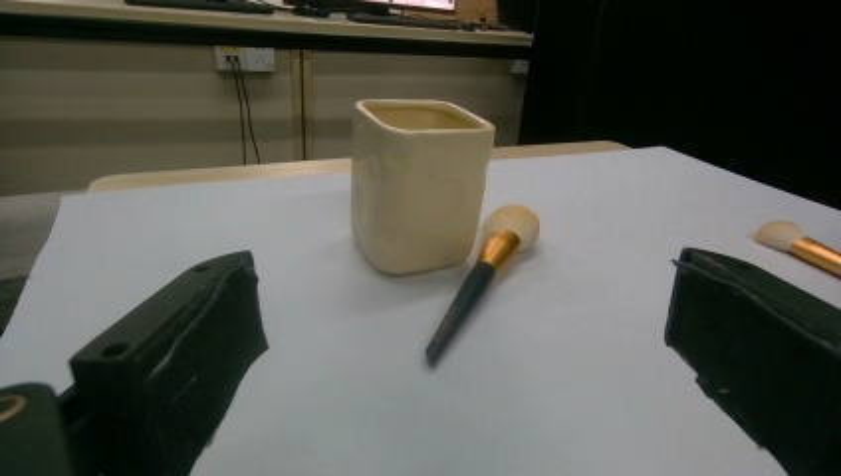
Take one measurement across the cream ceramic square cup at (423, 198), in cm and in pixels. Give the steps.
True size ≈ 13.2 cm
Endpoints: (423, 100), (423, 270)
Apparent size = 270 − 100 = 170 px
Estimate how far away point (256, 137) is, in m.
1.454
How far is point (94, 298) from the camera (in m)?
0.265
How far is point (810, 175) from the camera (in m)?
0.942
